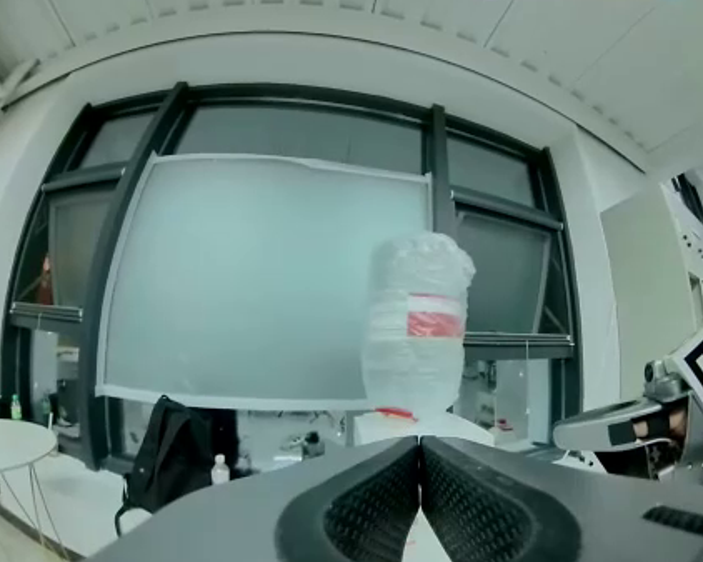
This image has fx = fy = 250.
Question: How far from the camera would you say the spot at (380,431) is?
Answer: Approximately 546mm.

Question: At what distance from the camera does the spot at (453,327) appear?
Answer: Approximately 582mm.

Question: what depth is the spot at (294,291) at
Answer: About 1305mm from the camera.

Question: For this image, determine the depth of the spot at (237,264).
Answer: Depth: 1321mm.

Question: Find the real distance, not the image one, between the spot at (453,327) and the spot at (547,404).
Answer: Roughly 1354mm in a straight line.

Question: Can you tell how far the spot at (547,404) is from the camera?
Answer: 1186mm from the camera.

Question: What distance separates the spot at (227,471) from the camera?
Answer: It's 915mm away.

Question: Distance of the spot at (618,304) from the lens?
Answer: Maybe 866mm.

